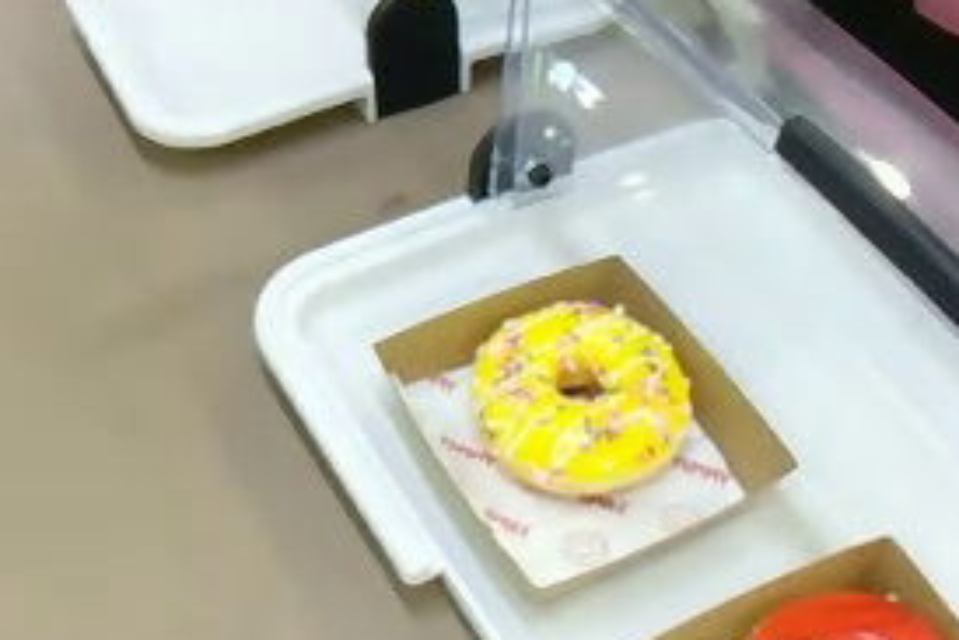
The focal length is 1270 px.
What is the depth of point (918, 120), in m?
0.421
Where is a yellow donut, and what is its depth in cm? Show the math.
Location: (575, 389)
Edge pixels: (485, 430), (678, 366)
Apparent size = √((678 − 485)² + (430 − 366)²) = 203 px
Physical size ≈ 8.8 cm
Depth = focal length × physical size ÷ apparent size = 1270 × 8.8 ÷ 203 = 55.1 cm
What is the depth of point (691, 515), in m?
0.523
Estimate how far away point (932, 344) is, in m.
0.603
